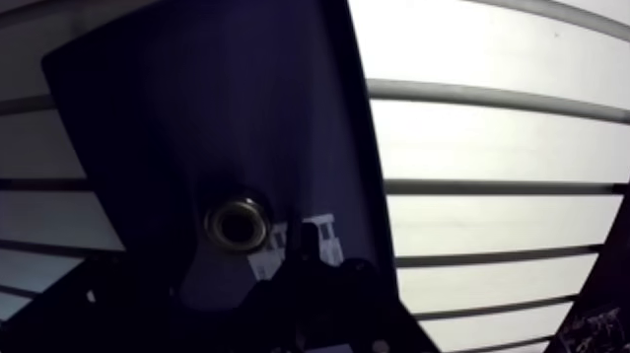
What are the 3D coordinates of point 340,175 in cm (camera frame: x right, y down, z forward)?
(1.2, -0.1, 17.8)

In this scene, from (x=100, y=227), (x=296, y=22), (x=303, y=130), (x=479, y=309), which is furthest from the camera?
(x=479, y=309)

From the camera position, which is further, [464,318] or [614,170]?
[464,318]

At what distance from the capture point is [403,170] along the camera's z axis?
0.184 m

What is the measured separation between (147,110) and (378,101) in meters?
0.106

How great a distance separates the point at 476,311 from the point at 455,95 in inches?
6.23

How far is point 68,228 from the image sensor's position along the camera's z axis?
0.196 m

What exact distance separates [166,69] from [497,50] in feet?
0.498

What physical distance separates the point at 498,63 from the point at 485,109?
24mm

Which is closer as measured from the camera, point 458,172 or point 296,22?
point 296,22

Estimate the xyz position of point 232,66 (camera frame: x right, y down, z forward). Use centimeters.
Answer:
(-3.5, -4.7, 15.4)

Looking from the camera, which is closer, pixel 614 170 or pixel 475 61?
pixel 475 61

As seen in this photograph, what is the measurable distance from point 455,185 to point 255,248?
0.109 metres

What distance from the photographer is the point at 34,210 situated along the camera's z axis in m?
0.190

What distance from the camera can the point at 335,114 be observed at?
16.5cm

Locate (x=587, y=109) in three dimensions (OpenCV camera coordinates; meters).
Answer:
(0.158, -0.040, 0.176)

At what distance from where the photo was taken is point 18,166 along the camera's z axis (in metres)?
0.175

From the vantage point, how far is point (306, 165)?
0.175m

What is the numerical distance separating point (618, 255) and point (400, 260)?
209.6 cm

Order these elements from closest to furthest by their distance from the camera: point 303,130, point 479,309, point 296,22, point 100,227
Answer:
point 296,22 < point 303,130 < point 100,227 < point 479,309

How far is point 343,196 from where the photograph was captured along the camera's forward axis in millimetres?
183

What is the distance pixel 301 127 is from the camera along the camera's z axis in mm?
167

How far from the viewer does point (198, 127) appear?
0.542ft
